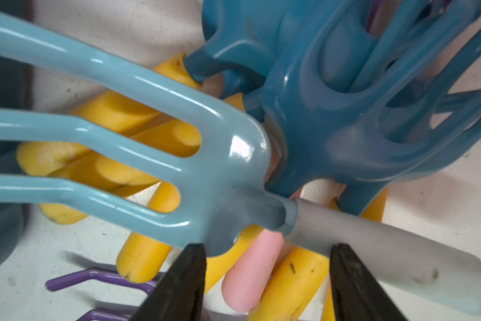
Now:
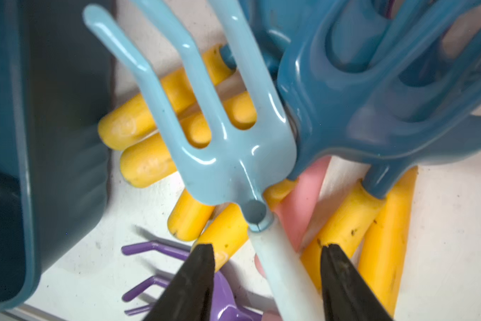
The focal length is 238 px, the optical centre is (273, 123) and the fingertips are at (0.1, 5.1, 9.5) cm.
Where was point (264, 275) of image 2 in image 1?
[228, 298]
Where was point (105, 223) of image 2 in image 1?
[21, 252]
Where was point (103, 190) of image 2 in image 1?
[17, 212]
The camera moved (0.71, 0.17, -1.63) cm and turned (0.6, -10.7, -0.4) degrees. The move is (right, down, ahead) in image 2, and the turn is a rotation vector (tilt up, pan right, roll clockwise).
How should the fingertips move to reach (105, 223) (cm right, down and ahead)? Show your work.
In image 1: (21, 252)
Lens distortion: small
Without the rotation = (21, 252) rotated by (-0.6, 10.7, 0.4) degrees = (99, 234)
Disparity in y = 234 − 223 = 11 px
Pixels from centre = 234 − 123 = 111 px
Depth = (focal length × move down − pixels from centre × move ahead) / disparity = (238 × 0.17 − 111 × (-1.63)) / 11 = (40.46 − (-180.93)) / 11 = 221.39 / 11 = 20.1 cm
Right of the camera ≈ -14.2 cm
Down from the camera ≈ 8.0 cm
From the fingertips = (right, down, depth) − fingertips = (-14.2, 8.0, 20.1) − (0.1, 5.1, 9.5) = (-14.3, 2.9, 10.6) cm
Would the fingertips close on that exact spot? no
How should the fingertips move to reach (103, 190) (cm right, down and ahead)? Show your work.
In image 1: (17, 212)
Lens distortion: small
Without the rotation = (17, 212) rotated by (-0.6, 10.7, 0.4) degrees = (96, 199)
Disparity in y = 199 − 190 = 9 px, too small to triangulate
Depth by eye ≈ 18.1 cm
Right of the camera ≈ -13.0 cm
Down from the camera ≈ 4.8 cm
From the fingertips = (right, down, depth) − fingertips = (-13.0, 4.8, 18.1) − (0.1, 5.1, 9.5) = (-13.1, -0.3, 8.6) cm
Would the fingertips close on that exact spot? no
